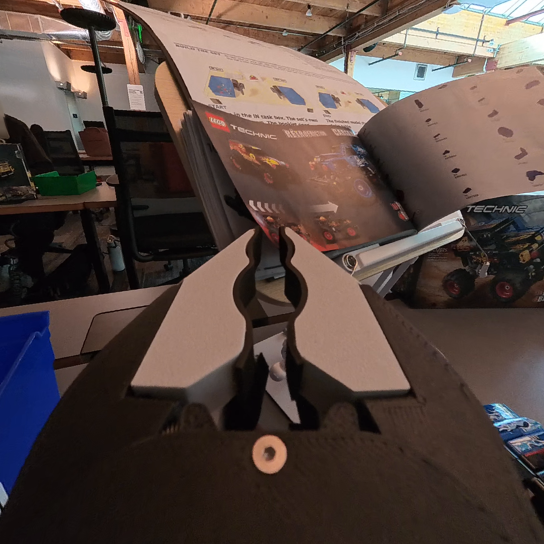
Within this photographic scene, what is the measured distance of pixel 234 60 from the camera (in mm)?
264

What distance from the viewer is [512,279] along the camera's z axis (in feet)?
1.48

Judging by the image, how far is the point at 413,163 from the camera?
0.792 ft

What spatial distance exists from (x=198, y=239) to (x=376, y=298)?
1.38 m

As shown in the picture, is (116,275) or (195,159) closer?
(195,159)

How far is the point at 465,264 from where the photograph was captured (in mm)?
438

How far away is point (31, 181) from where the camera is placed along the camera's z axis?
1367 millimetres

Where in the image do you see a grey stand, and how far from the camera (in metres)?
[403, 253], 0.236 metres

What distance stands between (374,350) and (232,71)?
28.2 cm

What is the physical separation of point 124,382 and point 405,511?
0.196 feet

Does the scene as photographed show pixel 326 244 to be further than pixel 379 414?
Yes

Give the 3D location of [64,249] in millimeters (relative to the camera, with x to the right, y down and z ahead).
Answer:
(-1619, -180, 2166)

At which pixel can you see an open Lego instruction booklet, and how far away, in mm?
[302,176], 213 mm

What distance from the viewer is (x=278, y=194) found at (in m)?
0.19

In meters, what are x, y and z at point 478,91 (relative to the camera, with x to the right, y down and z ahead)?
(0.180, -0.158, 0.237)

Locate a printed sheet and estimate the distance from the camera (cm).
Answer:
(263,71), 27.7 cm

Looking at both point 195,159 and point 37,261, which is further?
point 37,261

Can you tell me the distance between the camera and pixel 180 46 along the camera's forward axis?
23.8cm

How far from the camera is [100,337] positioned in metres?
0.39

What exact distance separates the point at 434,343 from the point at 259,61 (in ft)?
1.37
